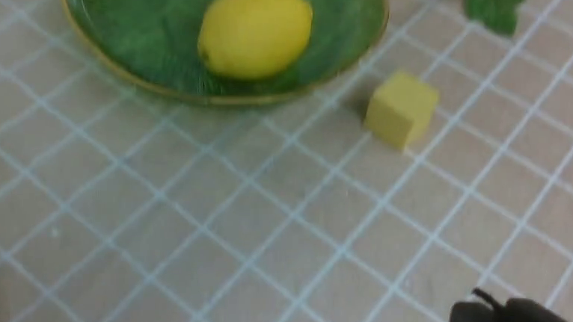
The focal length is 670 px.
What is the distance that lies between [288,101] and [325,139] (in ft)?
0.140

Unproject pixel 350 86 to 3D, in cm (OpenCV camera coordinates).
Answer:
(4.8, -5.7, 52.3)

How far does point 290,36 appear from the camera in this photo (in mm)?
482

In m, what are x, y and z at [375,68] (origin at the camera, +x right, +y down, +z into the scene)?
(0.069, -0.072, 0.537)

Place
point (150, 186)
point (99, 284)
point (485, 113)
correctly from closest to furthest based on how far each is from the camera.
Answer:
point (99, 284) < point (150, 186) < point (485, 113)

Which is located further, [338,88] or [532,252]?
[338,88]

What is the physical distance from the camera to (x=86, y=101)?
488 mm

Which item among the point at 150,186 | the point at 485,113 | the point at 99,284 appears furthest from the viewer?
the point at 485,113

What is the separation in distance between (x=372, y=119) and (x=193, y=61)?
5.70 inches

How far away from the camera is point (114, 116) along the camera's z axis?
18.99 inches

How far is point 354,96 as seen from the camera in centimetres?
51.7

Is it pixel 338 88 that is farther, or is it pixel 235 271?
pixel 338 88

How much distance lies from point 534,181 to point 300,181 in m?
0.164

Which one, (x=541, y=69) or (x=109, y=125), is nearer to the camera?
(x=109, y=125)

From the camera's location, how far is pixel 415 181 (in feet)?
1.564

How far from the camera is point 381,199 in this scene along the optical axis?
0.465 m

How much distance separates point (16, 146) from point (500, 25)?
39.3 cm

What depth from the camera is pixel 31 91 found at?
0.489 m

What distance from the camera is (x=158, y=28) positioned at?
1.769 feet

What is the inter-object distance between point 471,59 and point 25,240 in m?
0.363

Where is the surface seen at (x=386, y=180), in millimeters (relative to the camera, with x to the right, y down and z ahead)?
(69, 14, 475)

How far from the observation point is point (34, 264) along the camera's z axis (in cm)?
40.8

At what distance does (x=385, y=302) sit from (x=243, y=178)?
0.125 m
